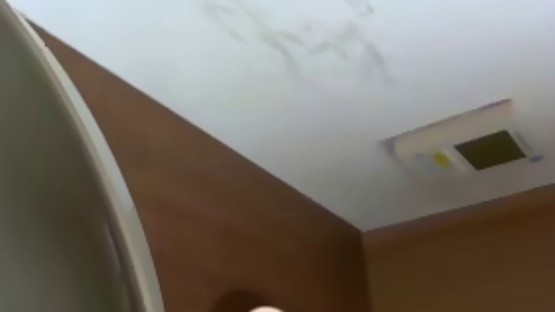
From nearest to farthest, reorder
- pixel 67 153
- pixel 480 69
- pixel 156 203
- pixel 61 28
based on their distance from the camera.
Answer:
1. pixel 67 153
2. pixel 61 28
3. pixel 156 203
4. pixel 480 69

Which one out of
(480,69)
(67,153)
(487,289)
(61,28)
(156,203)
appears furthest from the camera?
(487,289)

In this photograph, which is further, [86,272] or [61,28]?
[61,28]

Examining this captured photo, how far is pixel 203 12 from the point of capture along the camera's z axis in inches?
19.81

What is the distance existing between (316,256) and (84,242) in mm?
711

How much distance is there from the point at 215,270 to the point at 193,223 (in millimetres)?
50

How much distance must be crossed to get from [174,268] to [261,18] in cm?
22.4

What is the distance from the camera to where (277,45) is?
0.553 meters

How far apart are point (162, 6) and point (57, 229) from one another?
1.347ft

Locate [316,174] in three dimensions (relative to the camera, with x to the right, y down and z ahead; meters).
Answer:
(0.043, 0.022, 0.774)

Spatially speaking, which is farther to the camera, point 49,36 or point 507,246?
point 507,246

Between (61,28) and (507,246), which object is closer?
(61,28)

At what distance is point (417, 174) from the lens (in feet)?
2.611

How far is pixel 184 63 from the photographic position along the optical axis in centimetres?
55.7

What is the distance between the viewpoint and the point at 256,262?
0.670m

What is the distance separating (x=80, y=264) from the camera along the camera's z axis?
103mm

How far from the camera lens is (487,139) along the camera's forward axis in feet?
2.420

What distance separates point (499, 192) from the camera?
86.3cm

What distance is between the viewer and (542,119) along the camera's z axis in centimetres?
71.3

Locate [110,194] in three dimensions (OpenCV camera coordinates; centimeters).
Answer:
(-2.7, 0.6, 9.8)

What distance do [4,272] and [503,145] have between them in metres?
0.706

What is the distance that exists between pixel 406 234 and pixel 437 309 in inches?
4.39

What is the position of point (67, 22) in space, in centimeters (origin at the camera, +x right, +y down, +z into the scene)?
(-16.9, -10.8, 49.2)
